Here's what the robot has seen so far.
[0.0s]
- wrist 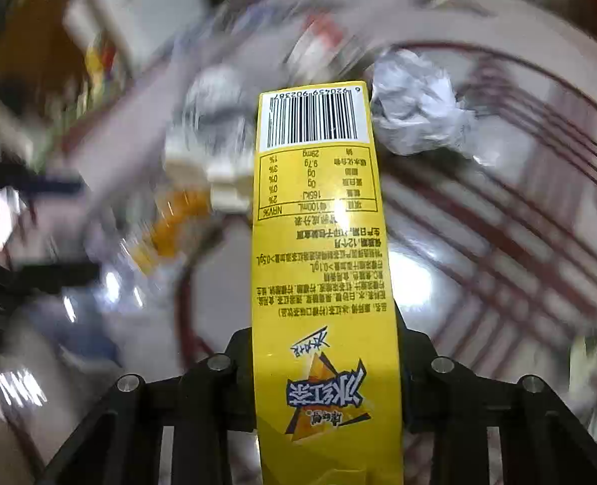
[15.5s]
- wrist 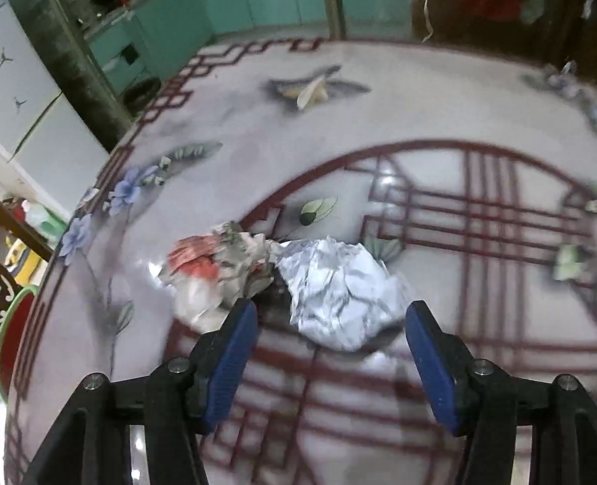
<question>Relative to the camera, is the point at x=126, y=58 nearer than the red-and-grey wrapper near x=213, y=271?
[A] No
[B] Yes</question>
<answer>[A]</answer>
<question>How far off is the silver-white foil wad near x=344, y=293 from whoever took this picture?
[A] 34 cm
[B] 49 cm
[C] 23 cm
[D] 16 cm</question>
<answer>[D]</answer>
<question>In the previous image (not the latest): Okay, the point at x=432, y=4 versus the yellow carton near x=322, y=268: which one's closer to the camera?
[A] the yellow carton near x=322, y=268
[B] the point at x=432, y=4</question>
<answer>[A]</answer>
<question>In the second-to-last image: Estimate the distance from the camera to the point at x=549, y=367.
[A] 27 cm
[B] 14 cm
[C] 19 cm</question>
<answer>[B]</answer>
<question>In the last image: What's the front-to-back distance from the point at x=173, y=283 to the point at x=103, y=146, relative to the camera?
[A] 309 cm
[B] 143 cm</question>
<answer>[B]</answer>
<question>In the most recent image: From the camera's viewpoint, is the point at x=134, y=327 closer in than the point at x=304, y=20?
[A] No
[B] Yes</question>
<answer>[B]</answer>
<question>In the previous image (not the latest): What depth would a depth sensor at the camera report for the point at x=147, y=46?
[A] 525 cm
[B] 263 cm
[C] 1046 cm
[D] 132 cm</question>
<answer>[D]</answer>
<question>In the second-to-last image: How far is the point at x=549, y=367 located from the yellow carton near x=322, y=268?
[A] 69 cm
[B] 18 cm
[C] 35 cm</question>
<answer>[B]</answer>
